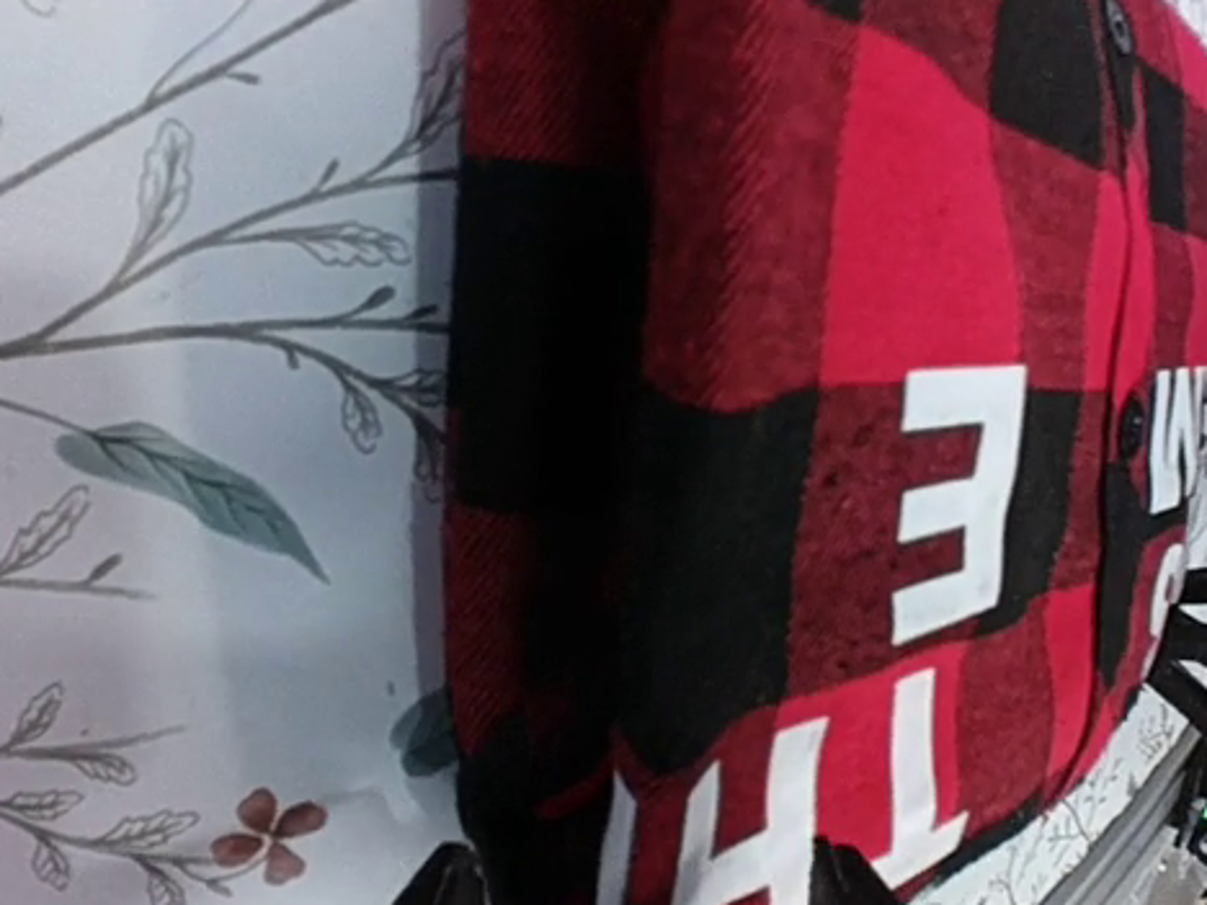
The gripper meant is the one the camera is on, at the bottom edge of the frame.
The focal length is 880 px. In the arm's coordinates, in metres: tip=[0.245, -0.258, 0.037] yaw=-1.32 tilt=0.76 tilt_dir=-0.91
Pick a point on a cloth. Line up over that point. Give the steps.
Cloth: at (849, 150)
Where the gripper would land: (647, 882)
Error right in the image ~ 0.023 m
Error up in the image ~ 0.082 m
Image right, in the arm's axes = (cos(yaw), sin(yaw)) = (cos(-1.32), sin(-1.32)) = (0.248, -0.969)
Image up, in the arm's axes = (-sin(yaw), cos(yaw)) = (0.969, 0.248)
Move = error right * image right + error up * image up = 0.023 * (0.248, -0.969) + 0.082 * (0.969, 0.248) = (0.085, -0.002) m
New position = tip + move = (0.245, -0.258) + (0.085, -0.002) = (0.330, -0.260) m
Length of the move = sqrt(0.085**2 + (-0.002)**2) = 0.085 m
Already lined up (within 0.02 m)? 0.085 >= 0.02, so no
